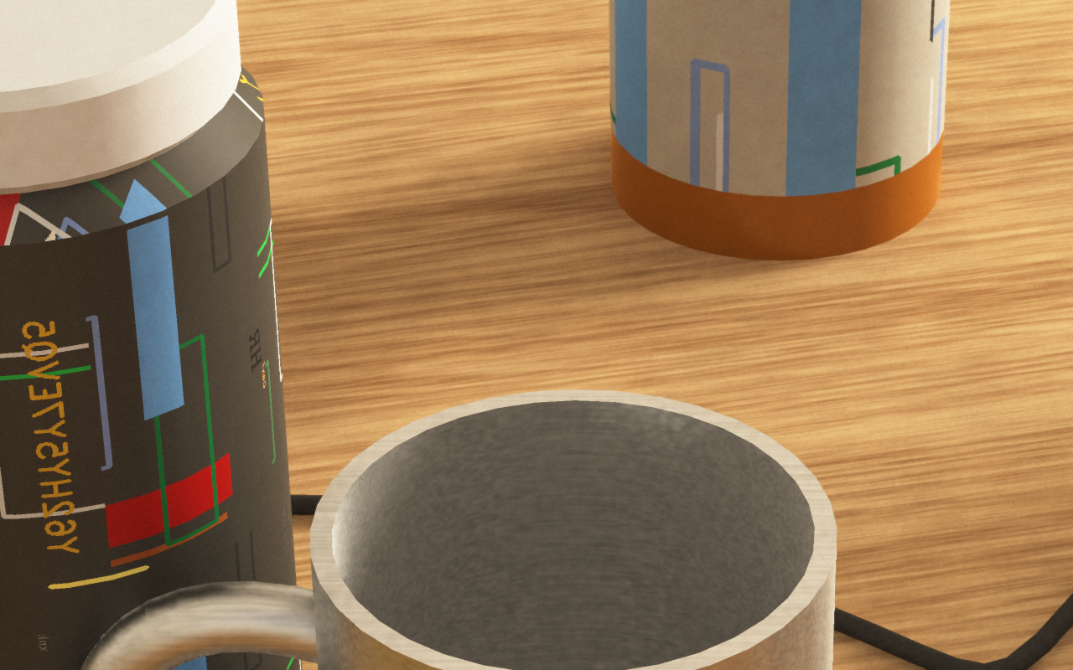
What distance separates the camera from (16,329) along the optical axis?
0.447 meters

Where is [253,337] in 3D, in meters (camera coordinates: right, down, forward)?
(-0.040, 0.000, 0.474)

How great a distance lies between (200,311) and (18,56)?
44 mm

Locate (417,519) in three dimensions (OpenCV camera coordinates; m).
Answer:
(-0.017, 0.027, 0.484)

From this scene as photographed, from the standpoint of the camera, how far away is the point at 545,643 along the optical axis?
50.6 centimetres

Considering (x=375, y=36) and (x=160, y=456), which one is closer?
(x=160, y=456)

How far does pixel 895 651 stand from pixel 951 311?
0.384ft

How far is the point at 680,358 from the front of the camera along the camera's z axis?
65.4cm

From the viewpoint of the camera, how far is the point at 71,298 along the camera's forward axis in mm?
447

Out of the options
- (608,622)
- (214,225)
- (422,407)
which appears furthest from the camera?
(422,407)

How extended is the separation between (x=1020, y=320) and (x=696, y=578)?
189mm

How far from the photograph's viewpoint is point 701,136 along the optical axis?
2.219 feet

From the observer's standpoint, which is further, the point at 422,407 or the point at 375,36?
the point at 375,36

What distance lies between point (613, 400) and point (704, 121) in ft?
0.652

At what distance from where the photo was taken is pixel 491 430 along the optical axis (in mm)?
484

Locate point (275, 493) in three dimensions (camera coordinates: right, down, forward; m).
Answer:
(-0.038, 0.023, 0.492)

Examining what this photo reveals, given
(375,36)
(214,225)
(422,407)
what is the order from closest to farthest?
(214,225) < (422,407) < (375,36)

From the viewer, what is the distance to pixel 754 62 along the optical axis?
664 mm

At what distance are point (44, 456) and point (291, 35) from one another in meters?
0.334

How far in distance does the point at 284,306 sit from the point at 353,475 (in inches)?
8.21

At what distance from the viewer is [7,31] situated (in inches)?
17.71

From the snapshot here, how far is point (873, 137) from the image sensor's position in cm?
67.7
